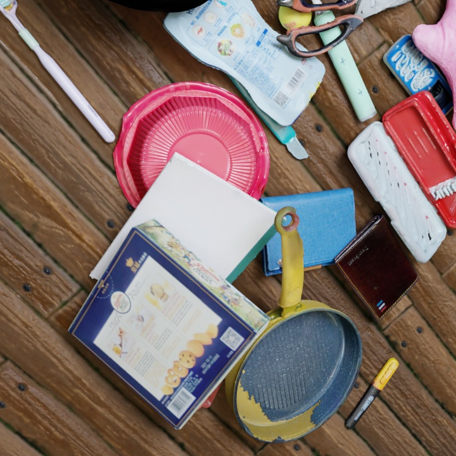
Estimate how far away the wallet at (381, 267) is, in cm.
80.3
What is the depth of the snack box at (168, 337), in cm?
67.1
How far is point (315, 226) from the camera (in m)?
0.750
